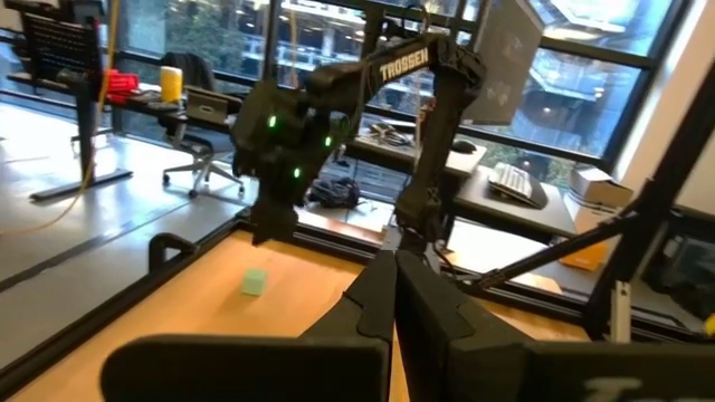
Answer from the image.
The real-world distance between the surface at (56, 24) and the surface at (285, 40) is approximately 188.6 cm.
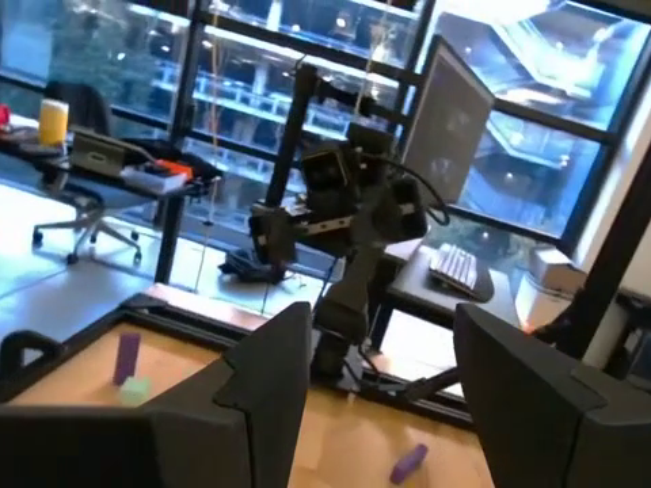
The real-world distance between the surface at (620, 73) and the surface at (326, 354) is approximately 353.0 cm.
